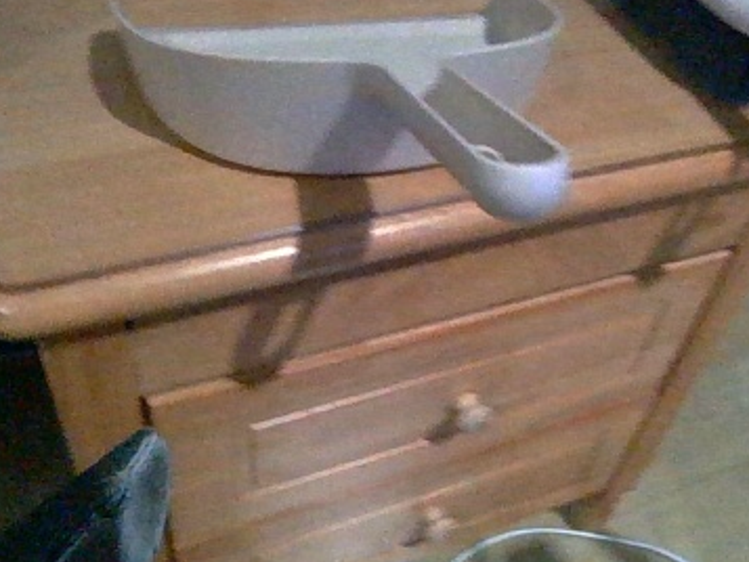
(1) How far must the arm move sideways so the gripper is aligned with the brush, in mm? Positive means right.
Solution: +163
